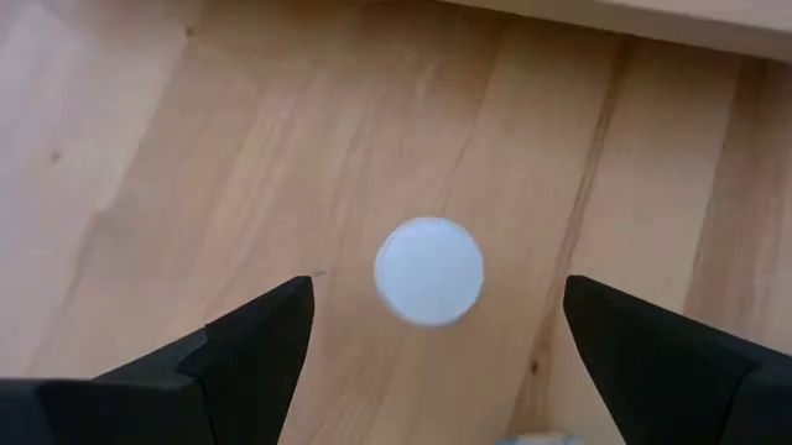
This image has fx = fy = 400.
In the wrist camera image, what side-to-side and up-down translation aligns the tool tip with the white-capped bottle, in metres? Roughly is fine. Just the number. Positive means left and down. (0.00, -0.01)
